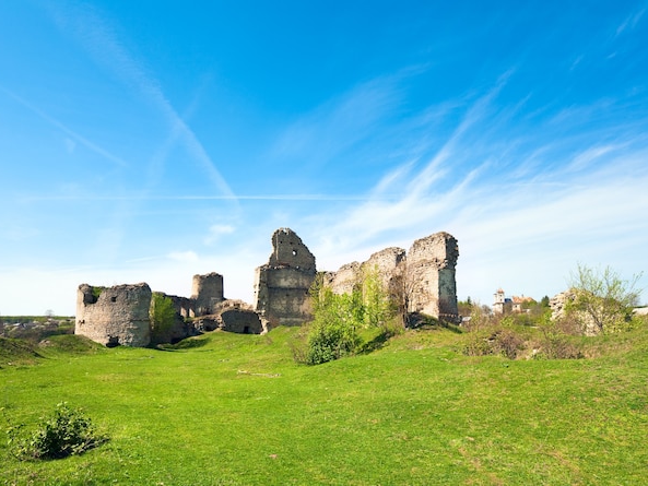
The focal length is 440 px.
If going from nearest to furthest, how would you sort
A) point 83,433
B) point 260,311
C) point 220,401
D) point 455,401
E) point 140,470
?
point 140,470
point 83,433
point 455,401
point 220,401
point 260,311

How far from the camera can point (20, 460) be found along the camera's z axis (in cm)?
949

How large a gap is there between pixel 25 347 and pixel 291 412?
2251 cm

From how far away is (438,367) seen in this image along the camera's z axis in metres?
17.0

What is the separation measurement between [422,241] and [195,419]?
873 inches

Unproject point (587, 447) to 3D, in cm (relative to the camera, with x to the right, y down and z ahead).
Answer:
(584, 454, 977)

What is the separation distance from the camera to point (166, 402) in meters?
15.8

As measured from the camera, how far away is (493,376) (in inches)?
571

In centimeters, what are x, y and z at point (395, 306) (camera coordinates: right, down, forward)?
(463, 415, 2882)

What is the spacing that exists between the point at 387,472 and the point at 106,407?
33.1ft

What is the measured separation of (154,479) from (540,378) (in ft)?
36.5

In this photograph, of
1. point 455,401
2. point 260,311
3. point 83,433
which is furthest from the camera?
point 260,311

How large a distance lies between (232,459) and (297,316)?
4051cm

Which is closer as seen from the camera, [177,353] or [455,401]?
[455,401]

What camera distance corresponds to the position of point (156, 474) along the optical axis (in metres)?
8.93

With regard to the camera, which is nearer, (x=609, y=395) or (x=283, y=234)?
(x=609, y=395)

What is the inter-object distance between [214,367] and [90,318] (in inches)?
818

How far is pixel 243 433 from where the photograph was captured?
39.3 feet

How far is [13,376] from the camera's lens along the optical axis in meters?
20.5

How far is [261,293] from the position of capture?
48.4 metres

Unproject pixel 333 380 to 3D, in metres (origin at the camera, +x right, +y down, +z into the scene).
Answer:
(0.40, 5.55, 17.82)

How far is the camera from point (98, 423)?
12.5 meters

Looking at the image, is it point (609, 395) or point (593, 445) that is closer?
point (593, 445)
